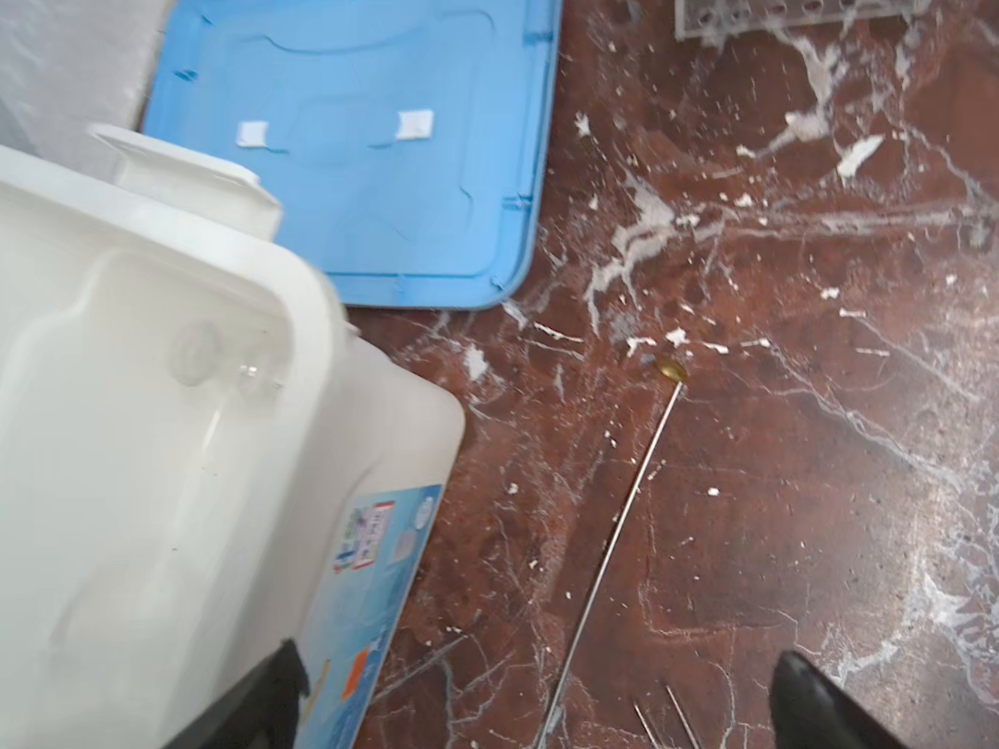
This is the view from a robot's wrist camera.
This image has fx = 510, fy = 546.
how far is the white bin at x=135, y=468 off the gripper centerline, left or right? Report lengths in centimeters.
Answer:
26 cm to the left
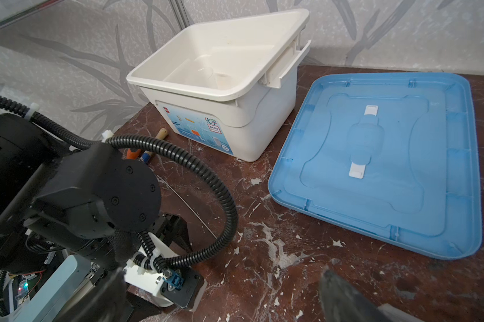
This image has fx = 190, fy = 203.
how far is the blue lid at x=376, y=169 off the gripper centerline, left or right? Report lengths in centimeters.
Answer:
25 cm to the right
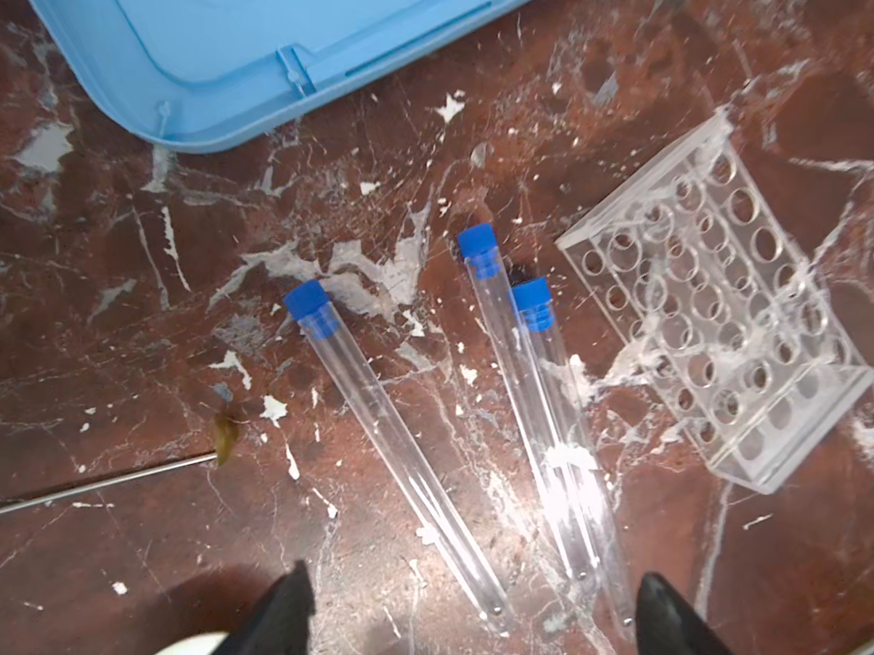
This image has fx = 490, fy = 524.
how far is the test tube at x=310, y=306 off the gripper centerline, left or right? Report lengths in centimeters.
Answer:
6 cm to the left
